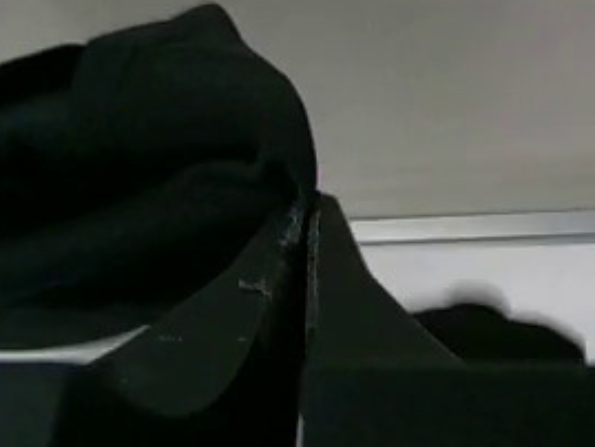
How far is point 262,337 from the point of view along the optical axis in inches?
3.56

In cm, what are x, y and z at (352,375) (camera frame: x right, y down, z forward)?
(0.2, 0.6, 3.5)

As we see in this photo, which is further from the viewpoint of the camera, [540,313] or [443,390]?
[540,313]

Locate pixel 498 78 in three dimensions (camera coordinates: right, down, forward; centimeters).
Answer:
(13.5, -9.7, 56.8)

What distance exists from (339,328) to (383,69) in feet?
1.651

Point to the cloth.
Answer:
(94, 167)

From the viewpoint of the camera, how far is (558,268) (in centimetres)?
65.8

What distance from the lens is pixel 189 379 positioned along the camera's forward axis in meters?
0.078

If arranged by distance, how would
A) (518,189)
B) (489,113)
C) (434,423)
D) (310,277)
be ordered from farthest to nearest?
(518,189)
(489,113)
(310,277)
(434,423)

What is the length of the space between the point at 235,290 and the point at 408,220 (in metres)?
0.633

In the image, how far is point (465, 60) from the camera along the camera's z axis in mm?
557

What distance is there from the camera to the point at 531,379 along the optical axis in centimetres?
3.5

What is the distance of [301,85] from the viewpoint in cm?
60.8

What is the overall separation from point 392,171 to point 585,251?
0.522 feet

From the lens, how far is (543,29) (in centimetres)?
52.0

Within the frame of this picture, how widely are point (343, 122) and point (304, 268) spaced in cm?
52.9

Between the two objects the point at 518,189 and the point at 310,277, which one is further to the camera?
the point at 518,189

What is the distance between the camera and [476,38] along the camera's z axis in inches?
21.18
